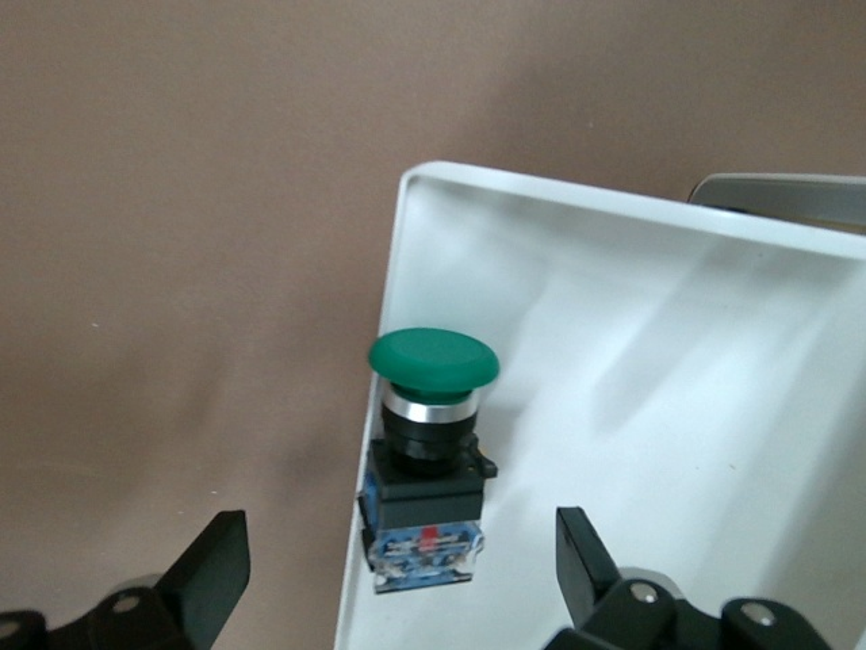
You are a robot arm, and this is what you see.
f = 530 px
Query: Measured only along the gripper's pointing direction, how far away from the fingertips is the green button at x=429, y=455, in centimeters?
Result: 2.6 centimeters
